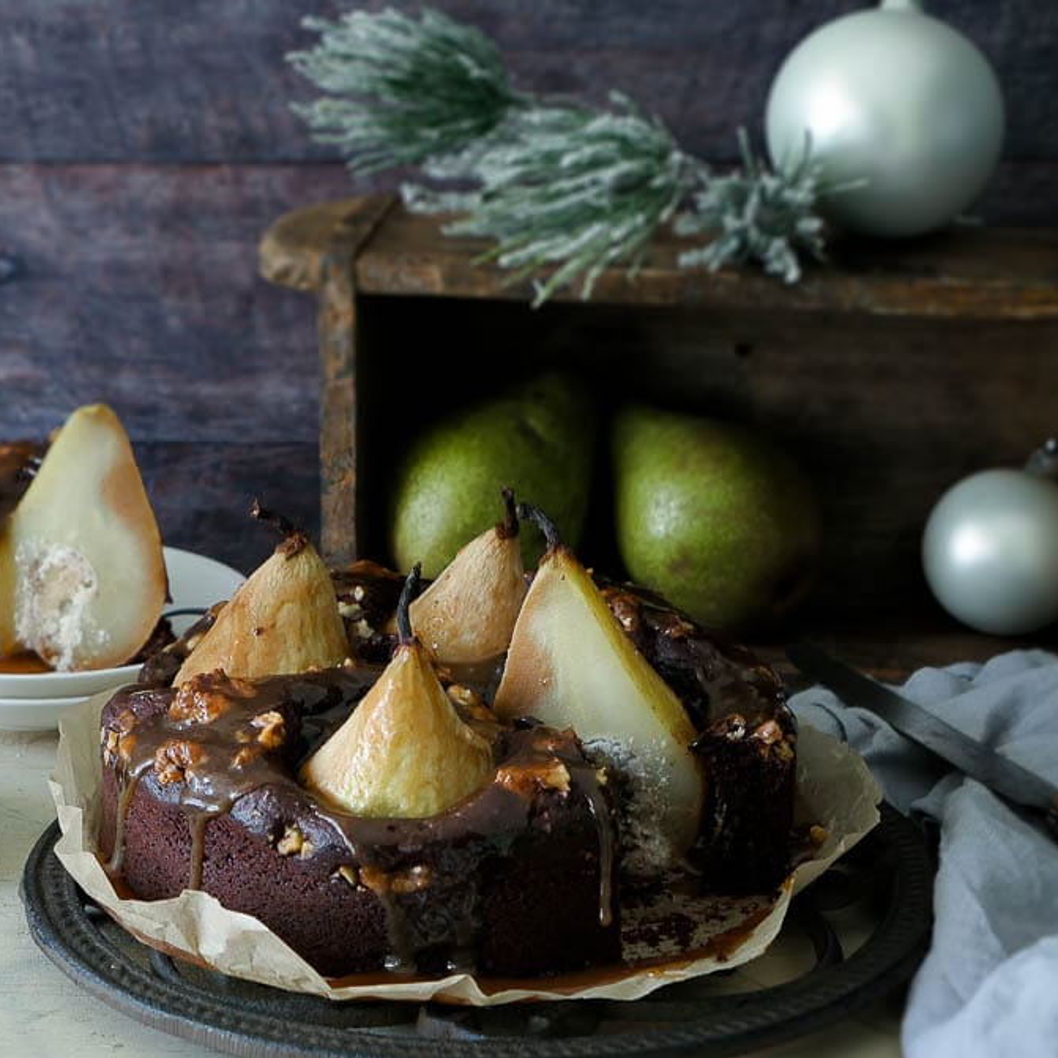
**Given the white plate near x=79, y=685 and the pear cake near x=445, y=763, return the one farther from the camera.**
Probably the white plate.

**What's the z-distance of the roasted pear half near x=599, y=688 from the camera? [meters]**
I'd estimate 0.807m.

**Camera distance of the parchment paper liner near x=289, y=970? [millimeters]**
The parchment paper liner near x=289, y=970 sits about 753mm away.

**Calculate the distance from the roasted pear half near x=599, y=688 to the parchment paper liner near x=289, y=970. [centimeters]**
About 12.6cm, straight-line.

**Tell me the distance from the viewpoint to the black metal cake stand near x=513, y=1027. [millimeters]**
About 750mm from the camera.

